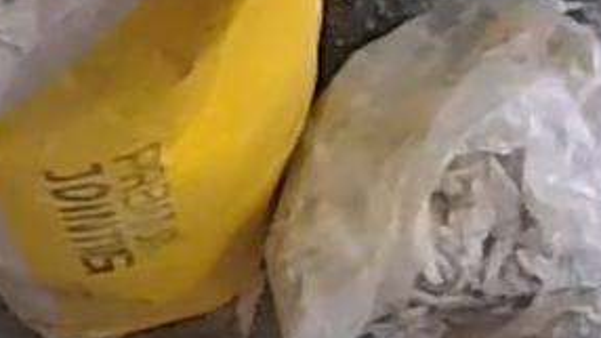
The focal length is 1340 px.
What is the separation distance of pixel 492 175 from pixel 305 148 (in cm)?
10.1

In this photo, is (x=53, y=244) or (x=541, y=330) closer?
(x=53, y=244)

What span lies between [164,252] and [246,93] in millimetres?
110

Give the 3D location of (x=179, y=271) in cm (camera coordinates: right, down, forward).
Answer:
(-6.4, 5.5, 70.9)

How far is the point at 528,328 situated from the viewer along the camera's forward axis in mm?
729

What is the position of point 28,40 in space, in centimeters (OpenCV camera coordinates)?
(-11.3, -5.3, 55.7)

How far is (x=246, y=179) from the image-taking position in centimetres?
69.7

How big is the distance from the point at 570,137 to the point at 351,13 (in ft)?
0.620

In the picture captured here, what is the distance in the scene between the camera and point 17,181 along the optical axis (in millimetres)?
569

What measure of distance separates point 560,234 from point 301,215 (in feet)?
0.458

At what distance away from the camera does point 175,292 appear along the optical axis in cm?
72.1

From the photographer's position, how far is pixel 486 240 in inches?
28.53

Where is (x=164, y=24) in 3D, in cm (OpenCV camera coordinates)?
(-5.5, -5.9, 54.9)

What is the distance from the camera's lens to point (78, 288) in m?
0.691

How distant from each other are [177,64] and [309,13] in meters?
0.137

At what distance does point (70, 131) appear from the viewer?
0.564 meters

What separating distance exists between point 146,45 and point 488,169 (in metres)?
0.233

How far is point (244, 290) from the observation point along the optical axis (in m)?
0.764

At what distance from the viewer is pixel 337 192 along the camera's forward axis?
2.343 feet
